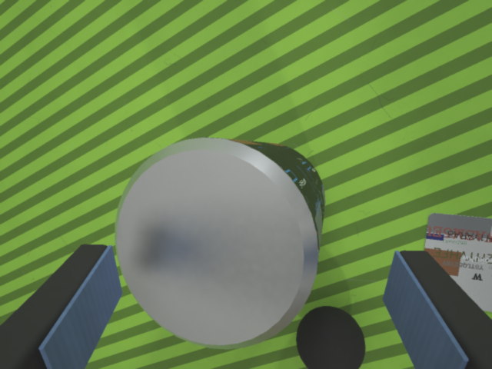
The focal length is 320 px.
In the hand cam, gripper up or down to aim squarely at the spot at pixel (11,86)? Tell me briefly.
Go up to aim at the spot at pixel (11,86).

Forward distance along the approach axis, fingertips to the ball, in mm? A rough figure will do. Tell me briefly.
Around 43 mm forward.

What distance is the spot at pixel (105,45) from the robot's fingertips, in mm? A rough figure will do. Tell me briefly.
About 210 mm straight-line.

